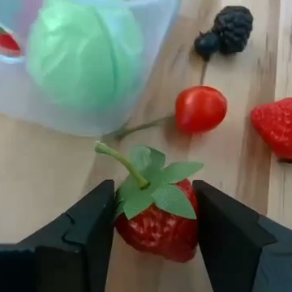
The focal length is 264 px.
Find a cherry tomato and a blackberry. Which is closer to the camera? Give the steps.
Cherry tomato: pixel (200, 109), depth ~ 12.0 cm
Blackberry: pixel (229, 30), depth ~ 15.3 cm
Compare the depths: 12.0 < 15.3
Closer: cherry tomato
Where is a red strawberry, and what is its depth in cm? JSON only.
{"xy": [155, 220], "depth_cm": 8.5}
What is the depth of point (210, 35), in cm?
15.4
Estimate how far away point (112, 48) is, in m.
0.101
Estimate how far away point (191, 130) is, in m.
0.125
